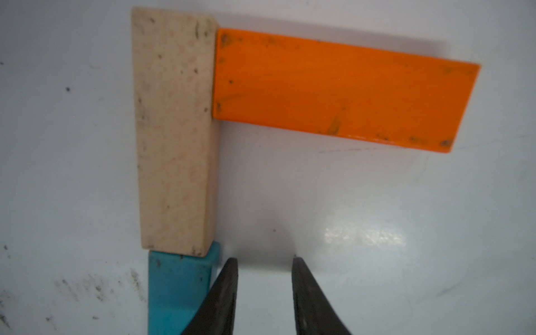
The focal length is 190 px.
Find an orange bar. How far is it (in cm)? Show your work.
Position in the image: (342, 90)
Edge pixels: (214, 72), (465, 109)
Size in pixels = √((465 - 214)² + (109 - 72)²) = 254 px
Actual size ≈ 8.9 cm
Depth = focal length × actual size / size in pixels = 190 × 8.9 / 254 = 6.7 cm
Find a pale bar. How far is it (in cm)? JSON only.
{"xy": [174, 130], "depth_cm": 7.1}
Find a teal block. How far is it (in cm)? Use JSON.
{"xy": [176, 292], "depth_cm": 8.8}
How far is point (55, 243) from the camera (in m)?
0.10
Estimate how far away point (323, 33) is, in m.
0.07
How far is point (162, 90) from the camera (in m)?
0.07
